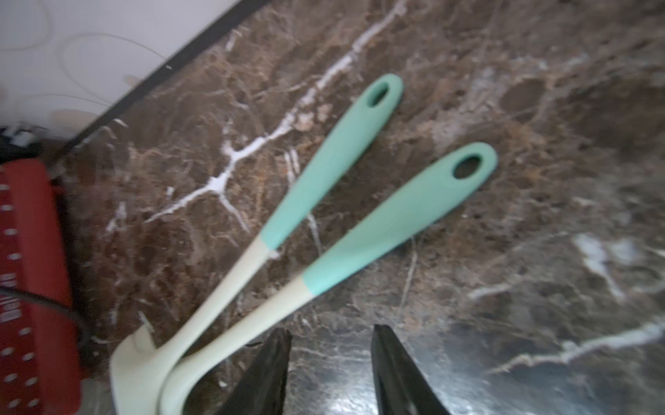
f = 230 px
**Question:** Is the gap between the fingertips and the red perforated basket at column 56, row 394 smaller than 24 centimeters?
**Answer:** No.

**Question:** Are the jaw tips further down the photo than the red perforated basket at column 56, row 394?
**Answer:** No.

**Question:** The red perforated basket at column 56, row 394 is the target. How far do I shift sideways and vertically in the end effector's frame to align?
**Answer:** 29.3 centimeters to the left, then 18.9 centimeters down.

